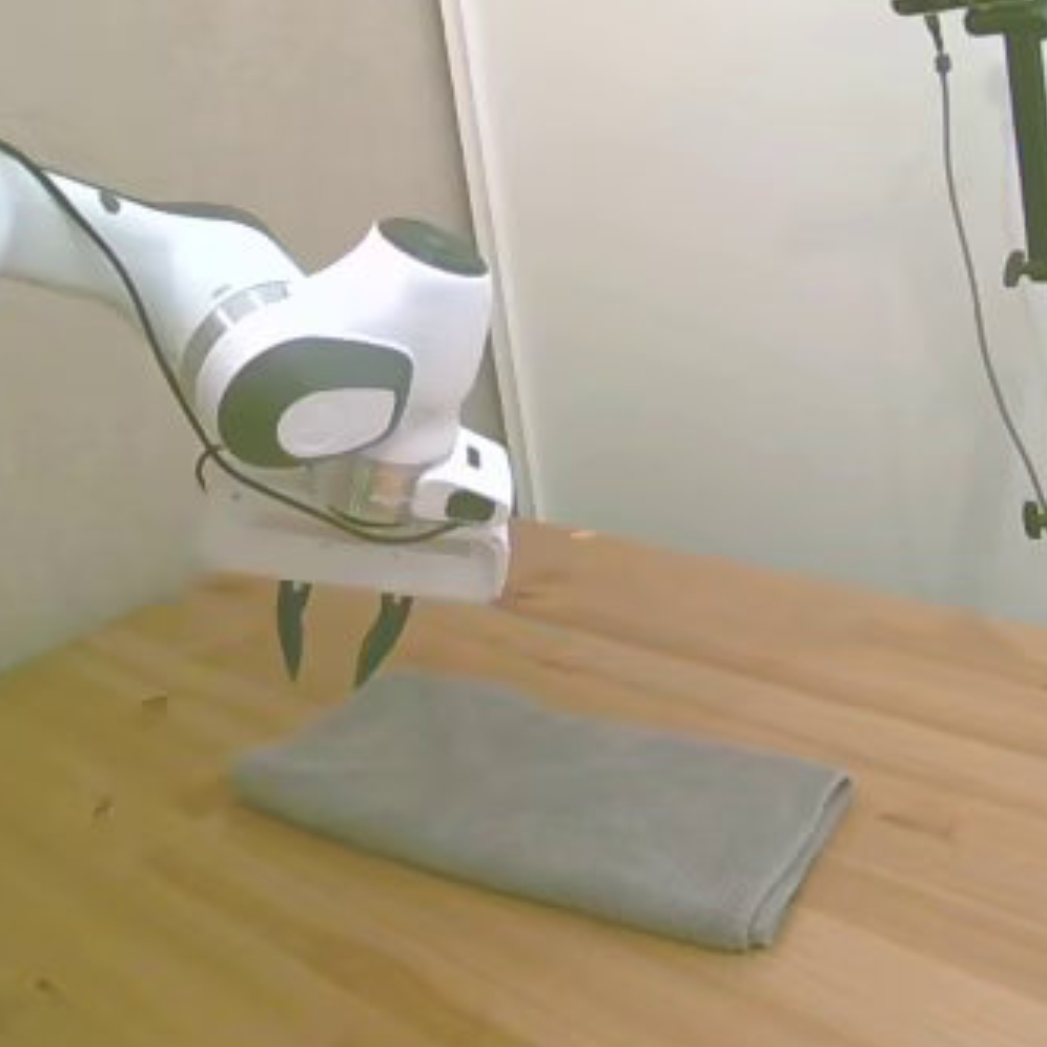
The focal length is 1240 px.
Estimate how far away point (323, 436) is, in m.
0.667
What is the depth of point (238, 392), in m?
0.637
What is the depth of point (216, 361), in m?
0.647
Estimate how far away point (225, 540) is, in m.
0.782
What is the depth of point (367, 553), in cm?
80.0
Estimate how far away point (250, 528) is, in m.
0.780
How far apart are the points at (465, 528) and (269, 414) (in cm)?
18.8
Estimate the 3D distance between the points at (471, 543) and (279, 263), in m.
0.228
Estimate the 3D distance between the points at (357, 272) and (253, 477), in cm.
16.9
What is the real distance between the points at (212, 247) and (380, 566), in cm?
23.8
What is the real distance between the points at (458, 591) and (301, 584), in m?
0.104
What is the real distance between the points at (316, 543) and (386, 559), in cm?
4.6
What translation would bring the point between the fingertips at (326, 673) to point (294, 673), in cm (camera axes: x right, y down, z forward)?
-1.8, -0.5, -1.8
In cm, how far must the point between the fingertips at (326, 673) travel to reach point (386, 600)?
8.7
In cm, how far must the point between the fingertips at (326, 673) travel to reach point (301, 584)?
9.2
